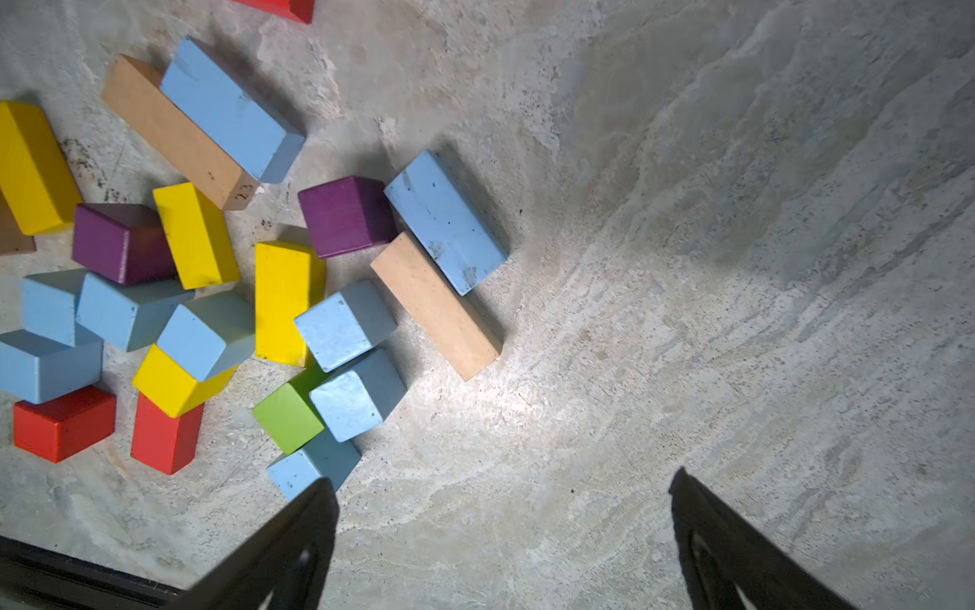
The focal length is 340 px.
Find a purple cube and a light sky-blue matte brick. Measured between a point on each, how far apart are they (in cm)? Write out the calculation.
Purple cube: pixel (347, 210), depth ≈ 15.1 cm
Light sky-blue matte brick: pixel (208, 92), depth ≈ 16.1 cm
Gap across the image ≈ 8.8 cm
Depth gap = 16.1 − 15.1 = 1.0 cm
Distance = √(gap across the image² + depth gap²) = √(8.8² + 1.0²) = 8.9 cm
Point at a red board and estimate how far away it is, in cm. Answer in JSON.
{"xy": [164, 437], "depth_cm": 20.8}
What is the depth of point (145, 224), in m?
0.175
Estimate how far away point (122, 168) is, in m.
0.190
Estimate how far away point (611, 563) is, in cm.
21.2
